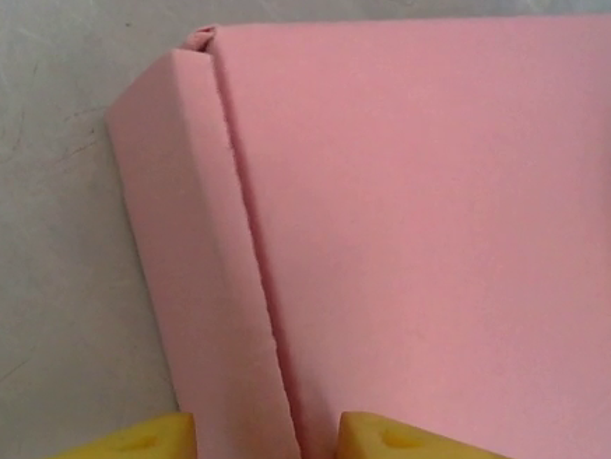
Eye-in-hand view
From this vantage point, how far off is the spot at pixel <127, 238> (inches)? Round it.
About 4 inches

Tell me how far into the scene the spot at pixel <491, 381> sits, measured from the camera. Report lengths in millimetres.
About 126 millimetres

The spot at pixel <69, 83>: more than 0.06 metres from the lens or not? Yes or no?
Yes

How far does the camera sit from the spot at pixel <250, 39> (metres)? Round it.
About 0.09 metres

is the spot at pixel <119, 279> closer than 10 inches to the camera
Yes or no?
Yes

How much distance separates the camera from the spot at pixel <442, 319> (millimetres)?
About 117 millimetres

